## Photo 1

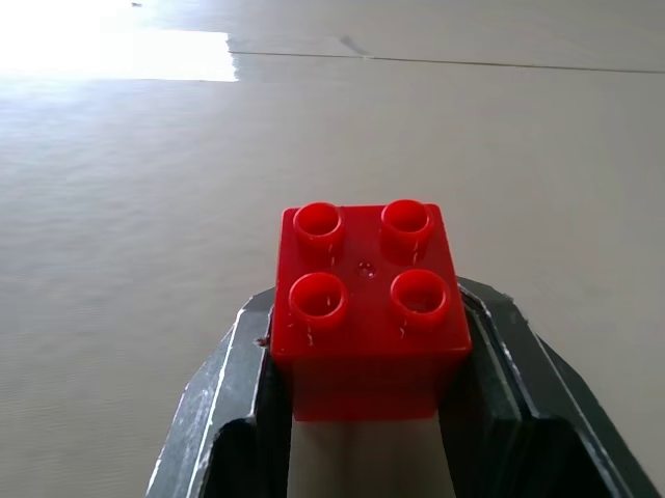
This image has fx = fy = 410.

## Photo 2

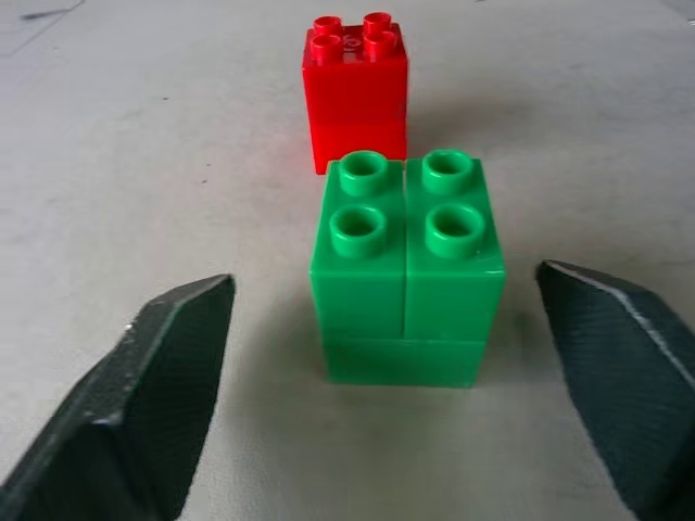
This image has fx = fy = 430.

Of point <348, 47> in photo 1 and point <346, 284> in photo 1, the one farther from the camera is point <348, 47> in photo 1.
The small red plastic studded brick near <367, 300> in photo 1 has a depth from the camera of 6.9 cm.
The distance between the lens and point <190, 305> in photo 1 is 11.0 cm.
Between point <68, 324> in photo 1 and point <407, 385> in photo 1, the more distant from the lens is point <68, 324> in photo 1.
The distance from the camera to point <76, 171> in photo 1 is 14.5 cm.
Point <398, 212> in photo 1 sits 7.7 cm from the camera.
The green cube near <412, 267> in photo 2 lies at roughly 7.3 cm from the camera.
